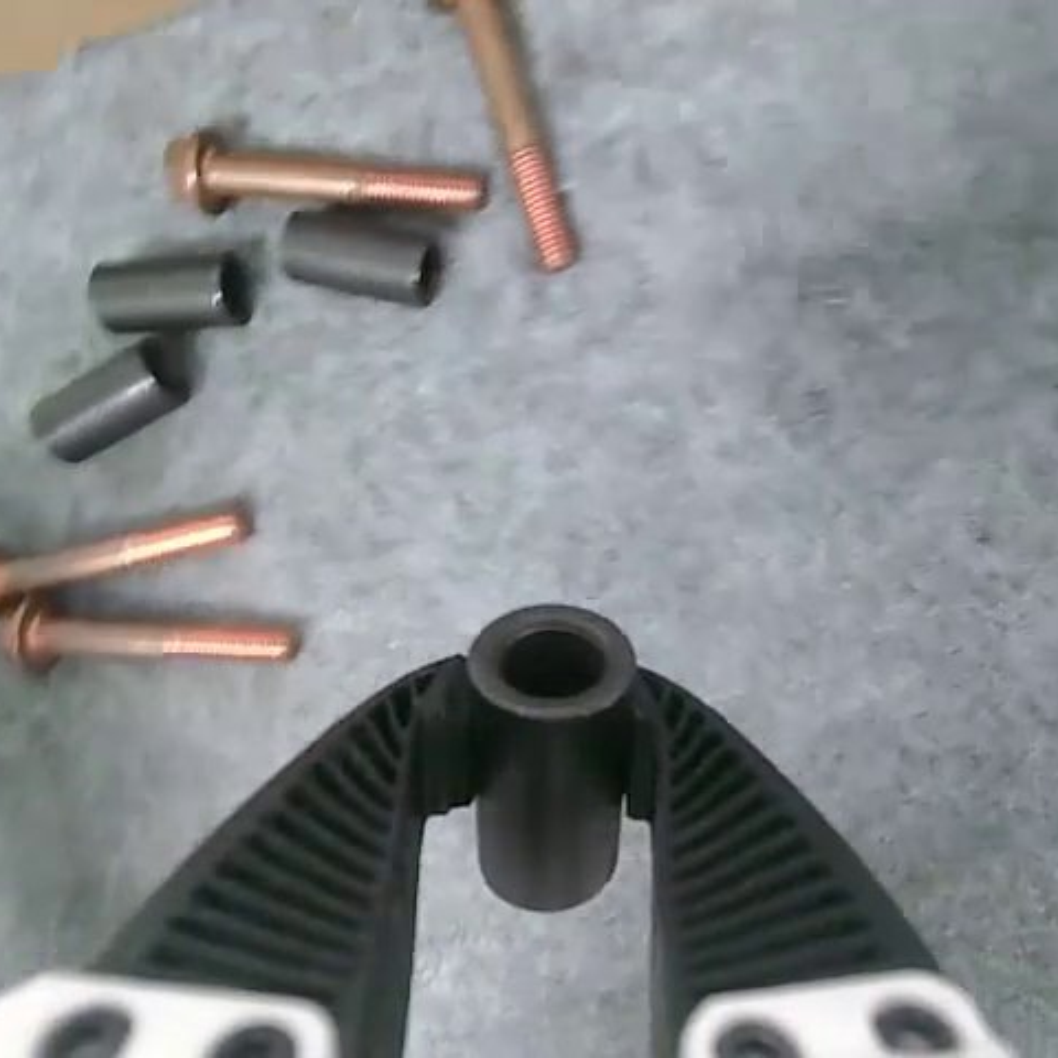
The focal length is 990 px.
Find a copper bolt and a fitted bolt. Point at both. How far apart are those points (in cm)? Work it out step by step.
Copper bolt: at (212, 175), depth ≈ 23.6 cm
Fitted bolt: at (36, 633), depth ≈ 24.8 cm
Gap across the image ≈ 12.0 cm
Depth gap = 24.8 - 23.6 = 1.2 cm
Straight-line distance = √(gap across the image² + depth gap²) = √(12.0² + 1.2²) = 12.1 cm
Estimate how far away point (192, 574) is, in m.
0.256
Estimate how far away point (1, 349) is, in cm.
26.0
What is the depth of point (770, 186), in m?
0.231
